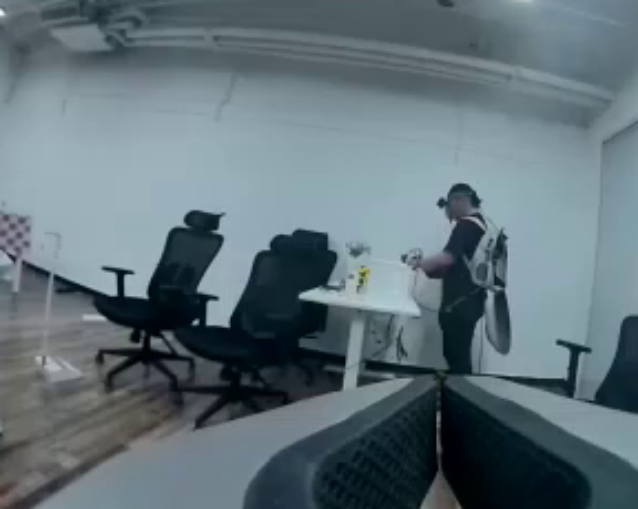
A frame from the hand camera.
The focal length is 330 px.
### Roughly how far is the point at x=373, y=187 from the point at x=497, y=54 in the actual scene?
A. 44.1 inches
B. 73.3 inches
B

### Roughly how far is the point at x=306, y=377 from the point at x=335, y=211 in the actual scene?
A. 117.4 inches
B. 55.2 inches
B

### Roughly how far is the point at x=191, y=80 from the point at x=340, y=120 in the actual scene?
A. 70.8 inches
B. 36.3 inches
A

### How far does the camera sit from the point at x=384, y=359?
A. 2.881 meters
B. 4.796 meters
A

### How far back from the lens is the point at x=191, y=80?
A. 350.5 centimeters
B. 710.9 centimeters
A

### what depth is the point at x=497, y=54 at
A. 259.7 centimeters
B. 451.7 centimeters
A

